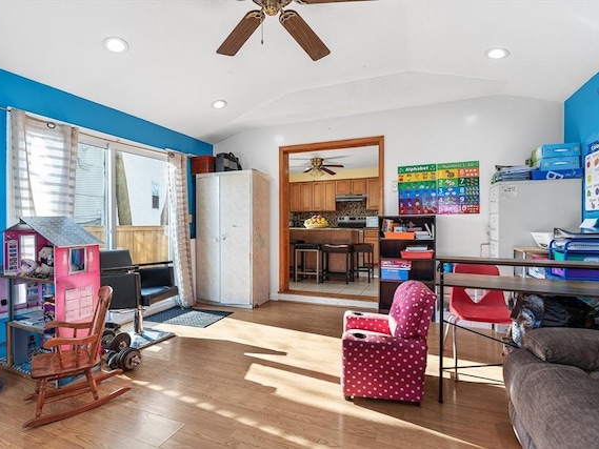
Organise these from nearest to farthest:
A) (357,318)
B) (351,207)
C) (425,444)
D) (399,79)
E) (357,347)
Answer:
(425,444) < (357,347) < (357,318) < (399,79) < (351,207)

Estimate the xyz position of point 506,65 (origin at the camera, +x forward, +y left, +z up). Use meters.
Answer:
(2.81, -1.89, 1.45)

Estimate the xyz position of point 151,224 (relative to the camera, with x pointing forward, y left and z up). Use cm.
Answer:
(414, 197, 0)

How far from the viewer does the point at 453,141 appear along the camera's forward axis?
370cm

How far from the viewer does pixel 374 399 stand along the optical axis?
2055 millimetres

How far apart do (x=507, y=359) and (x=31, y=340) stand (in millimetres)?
3515

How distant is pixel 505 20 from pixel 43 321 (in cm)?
409

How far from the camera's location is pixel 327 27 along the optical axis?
8.67 ft

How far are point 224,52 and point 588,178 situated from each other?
3.26 metres

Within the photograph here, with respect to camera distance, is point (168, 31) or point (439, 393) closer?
point (439, 393)

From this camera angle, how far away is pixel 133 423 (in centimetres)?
183

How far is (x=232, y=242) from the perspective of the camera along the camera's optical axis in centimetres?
432

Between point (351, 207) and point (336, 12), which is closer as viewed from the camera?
point (336, 12)

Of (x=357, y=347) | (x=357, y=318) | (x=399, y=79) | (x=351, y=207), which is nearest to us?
(x=357, y=347)

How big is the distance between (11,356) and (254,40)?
3316 millimetres

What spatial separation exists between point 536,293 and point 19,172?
383 centimetres

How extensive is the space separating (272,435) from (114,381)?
4.48 ft

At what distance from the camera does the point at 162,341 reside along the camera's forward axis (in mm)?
3055

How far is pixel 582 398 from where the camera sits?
3.77 feet

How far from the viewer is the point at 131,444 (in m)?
1.65

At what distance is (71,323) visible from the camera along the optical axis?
2093 millimetres

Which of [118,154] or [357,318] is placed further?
[118,154]

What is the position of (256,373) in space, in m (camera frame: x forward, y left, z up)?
(2.42, 0.34, -1.16)
